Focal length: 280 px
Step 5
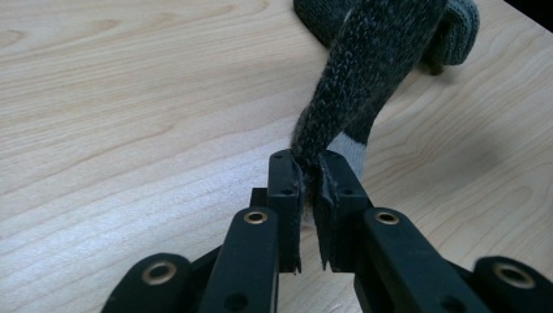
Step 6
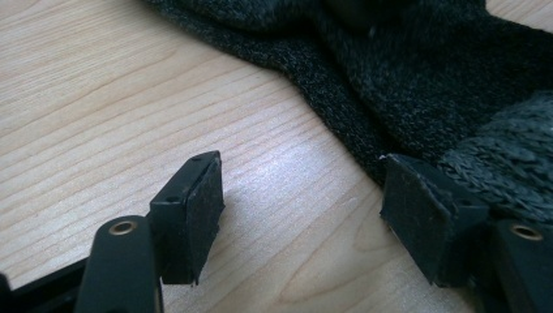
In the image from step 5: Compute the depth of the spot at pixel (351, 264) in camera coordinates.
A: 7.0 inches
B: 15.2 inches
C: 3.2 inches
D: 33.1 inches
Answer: C: 3.2 inches
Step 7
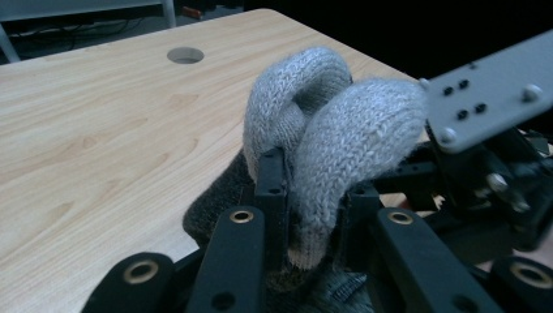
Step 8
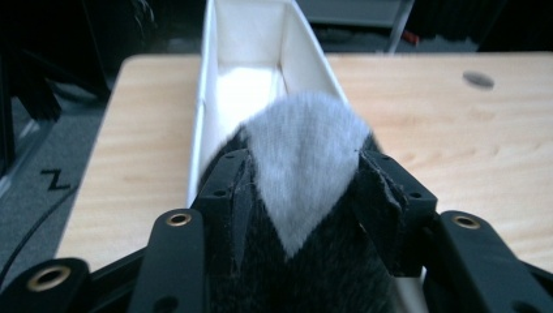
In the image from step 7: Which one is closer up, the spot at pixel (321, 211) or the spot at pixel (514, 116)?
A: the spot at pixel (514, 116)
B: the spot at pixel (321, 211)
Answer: B: the spot at pixel (321, 211)
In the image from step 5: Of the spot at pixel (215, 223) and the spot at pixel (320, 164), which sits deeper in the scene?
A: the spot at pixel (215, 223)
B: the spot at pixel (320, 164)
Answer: A: the spot at pixel (215, 223)
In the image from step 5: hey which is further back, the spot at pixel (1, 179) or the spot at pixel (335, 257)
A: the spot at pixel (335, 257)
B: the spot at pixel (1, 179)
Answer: B: the spot at pixel (1, 179)
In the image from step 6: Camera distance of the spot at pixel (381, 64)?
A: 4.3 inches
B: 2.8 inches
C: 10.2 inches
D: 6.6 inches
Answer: A: 4.3 inches
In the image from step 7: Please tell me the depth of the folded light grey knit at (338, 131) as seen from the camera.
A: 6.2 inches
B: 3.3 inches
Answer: B: 3.3 inches
